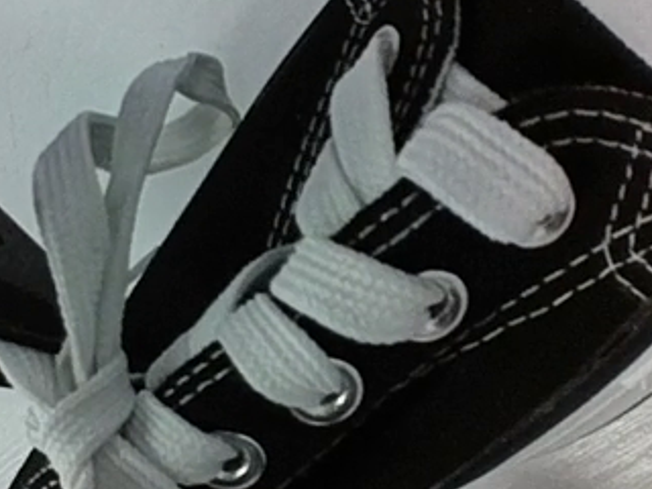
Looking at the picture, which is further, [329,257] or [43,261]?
[43,261]

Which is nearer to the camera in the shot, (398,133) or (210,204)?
(398,133)

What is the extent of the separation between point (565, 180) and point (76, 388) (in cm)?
6.6

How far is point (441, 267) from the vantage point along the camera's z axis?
0.08 meters

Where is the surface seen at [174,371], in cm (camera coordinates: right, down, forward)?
(-2.0, 1.7, 9.0)

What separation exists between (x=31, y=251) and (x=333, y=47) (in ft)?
0.19

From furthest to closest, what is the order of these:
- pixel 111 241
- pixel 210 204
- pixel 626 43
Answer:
1. pixel 210 204
2. pixel 111 241
3. pixel 626 43

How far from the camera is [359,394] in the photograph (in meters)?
0.09

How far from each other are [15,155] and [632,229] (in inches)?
9.49

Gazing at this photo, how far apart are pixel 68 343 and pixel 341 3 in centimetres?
7.1

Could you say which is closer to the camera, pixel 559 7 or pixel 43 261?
pixel 559 7

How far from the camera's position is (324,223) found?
0.09m

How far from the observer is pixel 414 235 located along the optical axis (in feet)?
0.26

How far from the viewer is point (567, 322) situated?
3.20 inches

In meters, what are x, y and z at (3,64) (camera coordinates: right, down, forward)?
(-0.142, -0.080, 0.281)

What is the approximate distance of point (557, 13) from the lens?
7.7 centimetres

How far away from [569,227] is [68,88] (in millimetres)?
204

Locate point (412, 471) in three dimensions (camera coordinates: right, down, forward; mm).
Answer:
(12, 31, 93)

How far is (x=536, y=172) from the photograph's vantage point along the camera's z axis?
0.237 ft

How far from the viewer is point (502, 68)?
81 millimetres

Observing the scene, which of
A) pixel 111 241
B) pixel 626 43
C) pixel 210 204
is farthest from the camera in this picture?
pixel 210 204

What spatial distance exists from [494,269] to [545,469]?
0.169 feet

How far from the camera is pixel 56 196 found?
8.9cm
